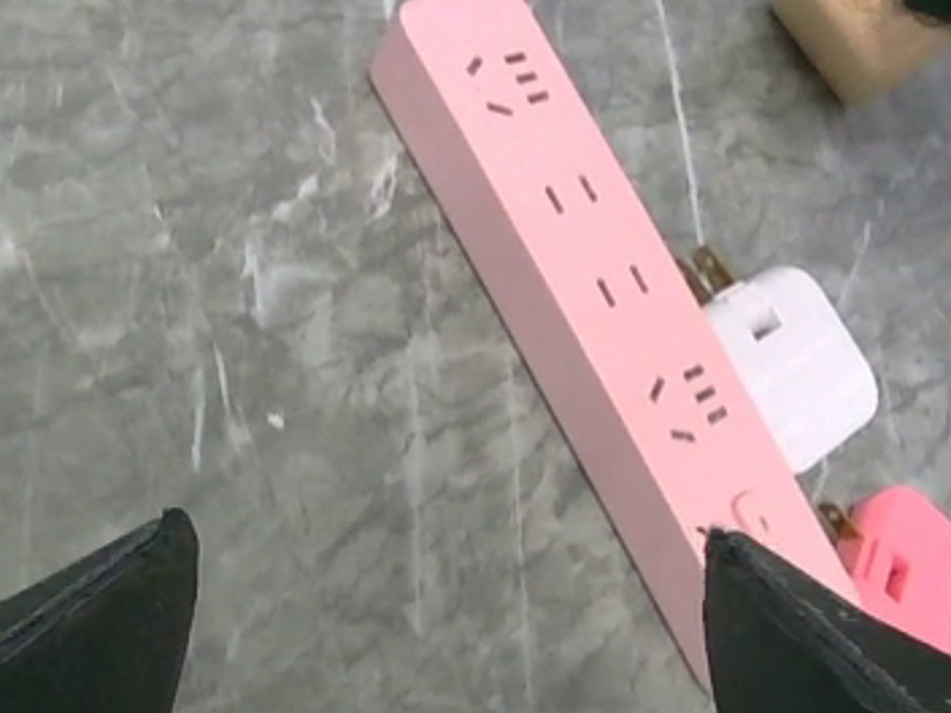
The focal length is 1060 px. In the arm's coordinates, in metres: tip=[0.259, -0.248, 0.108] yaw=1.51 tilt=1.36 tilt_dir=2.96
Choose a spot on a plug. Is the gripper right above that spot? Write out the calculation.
Plug: at (801, 363)
Going straight down, the gripper lands at: (244, 672)
Offset right in the image ~ 0.152 m
Offset up in the image ~ 0.105 m
Image right, in the arm's axes = (cos(yaw), sin(yaw)) = (cos(1.51), sin(1.51)) = (0.061, 0.998)
Image up, in the arm's axes = (-sin(yaw), cos(yaw)) = (-0.998, 0.061)
Move = offset right * image right + offset up * image up = 0.152 * (0.061, 0.998) + 0.105 * (-0.998, 0.061) = (-0.096, 0.158) m
New position = tip + move = (0.259, -0.248) + (-0.096, 0.158) = (0.163, -0.090) m
Distance to move = sqrt((-0.096)**2 + 0.158**2) = 0.185 m
Lined up (within 0.02 m)? 0.185 >= 0.02, so no
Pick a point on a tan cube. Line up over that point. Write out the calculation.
Tan cube: at (836, 4)
Going straight down, the gripper lands at: (244, 672)
Offset right in the image ~ 0.160 m
Offset up in the image ~ 0.230 m
Image right, in the arm's axes = (cos(yaw), sin(yaw)) = (cos(1.51), sin(1.51)) = (0.061, 0.998)
Image up, in the arm's axes = (-sin(yaw), cos(yaw)) = (-0.998, 0.061)
Move = offset right * image right + offset up * image up = 0.160 * (0.061, 0.998) + 0.230 * (-0.998, 0.061) = (-0.220, 0.174) m
New position = tip + move = (0.259, -0.248) + (-0.220, 0.174) = (0.039, -0.074) m
Distance to move = sqrt((-0.220)**2 + 0.174**2) = 0.280 m
Lined up already (within 0.02 m)? 0.280 >= 0.02, so no
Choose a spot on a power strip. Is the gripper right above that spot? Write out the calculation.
Power strip: at (657, 414)
Going straight down, the gripper lands at: (244, 672)
Offset right in the image ~ 0.089 m
Offset up in the image ~ 0.069 m
Image right, in the arm's axes = (cos(yaw), sin(yaw)) = (cos(1.51), sin(1.51)) = (0.061, 0.998)
Image up, in the arm's axes = (-sin(yaw), cos(yaw)) = (-0.998, 0.061)
Move = offset right * image right + offset up * image up = 0.089 * (0.061, 0.998) + 0.069 * (-0.998, 0.061) = (-0.063, 0.093) m
New position = tip + move = (0.259, -0.248) + (-0.063, 0.093) = (0.196, -0.155) m
Distance to move = sqrt((-0.063)**2 + 0.093**2) = 0.112 m
Lined up (within 0.02 m)? 0.112 >= 0.02, so no
